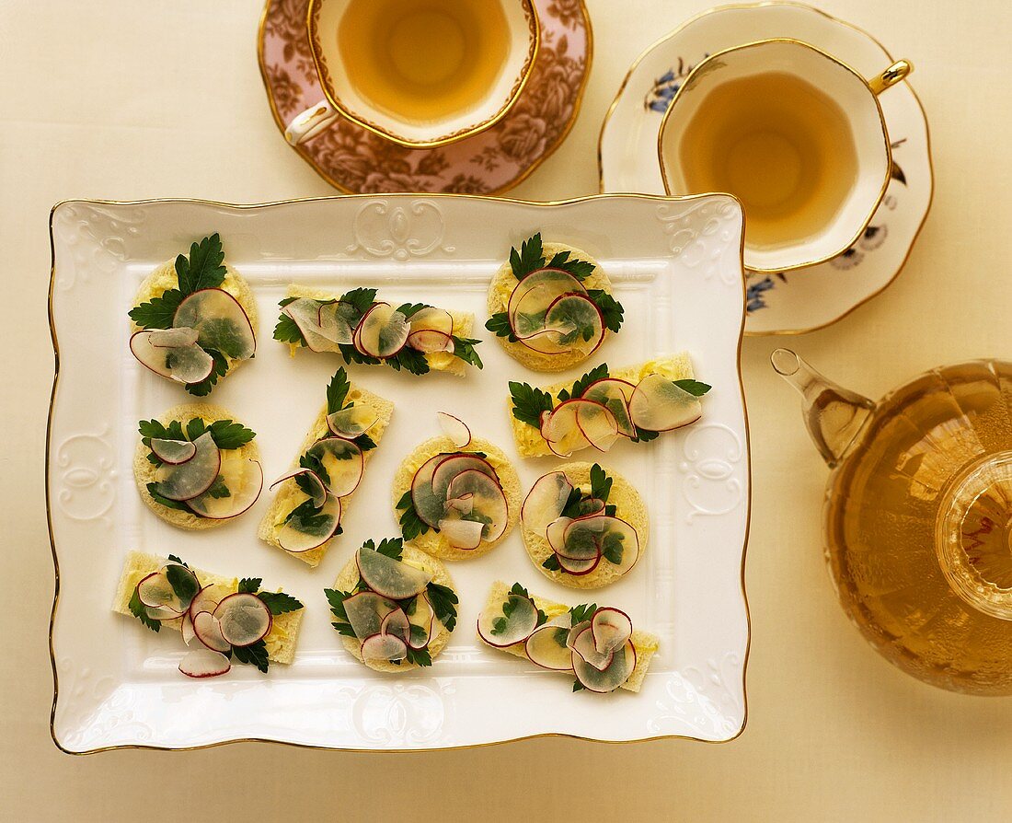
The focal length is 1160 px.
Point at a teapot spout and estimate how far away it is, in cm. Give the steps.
Location: (825, 407)
Endpoints: (781, 348), (853, 445)
Apparent size = √((853 − 781)² + (445 − 348)²) = 121 px
Real size ≈ 5.2 cm
Depth = focal length × real size ÷ apparent size = 1160 × 5.2 ÷ 121 = 49.9 cm
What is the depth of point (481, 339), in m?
0.499
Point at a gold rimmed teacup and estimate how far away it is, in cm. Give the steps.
Location: (783, 145)
Endpoints: (686, 79), (874, 211)
Apparent size = √((874 − 686)² + (211 − 79)²) = 230 px
Real size ≈ 10.1 cm
Depth = focal length × real size ÷ apparent size = 1160 × 10.1 ÷ 230 = 50.9 cm
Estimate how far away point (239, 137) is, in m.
0.530
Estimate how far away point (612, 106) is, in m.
0.515
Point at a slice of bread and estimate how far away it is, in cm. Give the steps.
Location: (431, 359)
Endpoints: (284, 295), (466, 365)
Apparent size = √((466 − 284)² + (365 − 295)²) = 195 px
Real size ≈ 8.3 cm
Depth = focal length × real size ÷ apparent size = 1160 × 8.3 ÷ 195 = 49.4 cm
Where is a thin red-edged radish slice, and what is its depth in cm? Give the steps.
Location: (172, 358)
Endpoints: (130, 344), (211, 372)
Apparent size = √((211 − 130)² + (372 − 344)²) = 86 px
Real size ≈ 3.6 cm
Depth = focal length × real size ÷ apparent size = 1160 × 3.6 ÷ 86 = 48.6 cm
